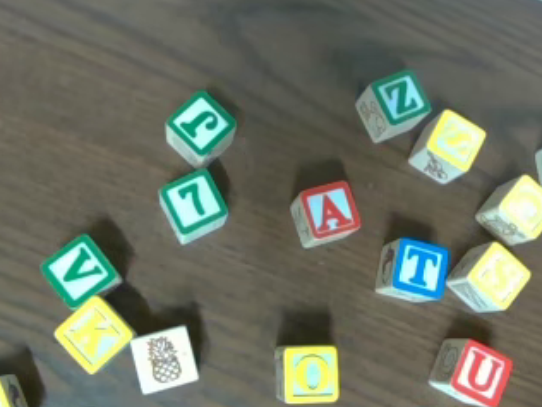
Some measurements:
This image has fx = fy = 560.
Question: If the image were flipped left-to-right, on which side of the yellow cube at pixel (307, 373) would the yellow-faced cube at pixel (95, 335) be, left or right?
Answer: right

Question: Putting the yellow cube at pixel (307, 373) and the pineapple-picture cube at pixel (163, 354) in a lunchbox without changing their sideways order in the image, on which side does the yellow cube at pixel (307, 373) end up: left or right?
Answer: right

